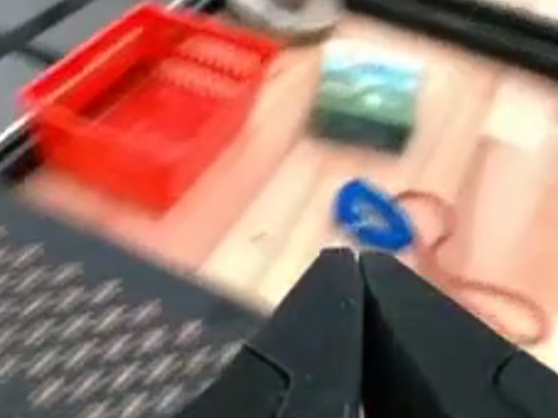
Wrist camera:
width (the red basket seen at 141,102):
120 millimetres
